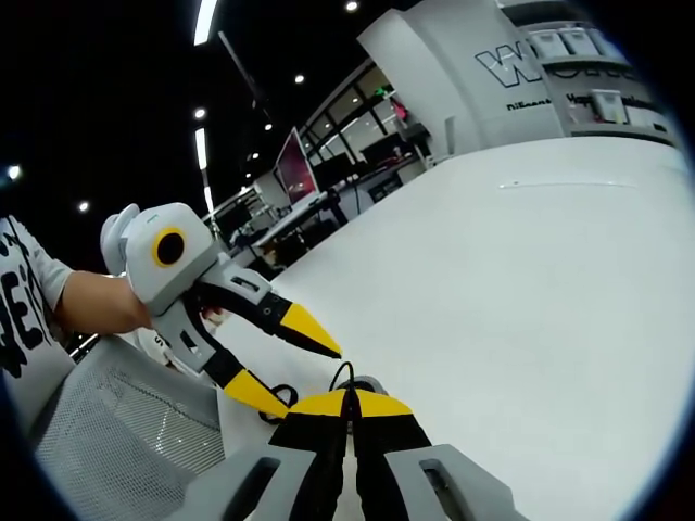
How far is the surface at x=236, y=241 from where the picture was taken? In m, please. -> 3.252 metres.
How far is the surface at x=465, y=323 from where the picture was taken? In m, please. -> 0.165 metres.
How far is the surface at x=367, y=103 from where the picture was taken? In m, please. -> 2.730 metres.
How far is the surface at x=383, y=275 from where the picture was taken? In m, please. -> 0.304 metres.
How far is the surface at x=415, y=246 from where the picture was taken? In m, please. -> 0.326 metres.
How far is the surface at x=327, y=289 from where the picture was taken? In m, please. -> 0.358 metres.
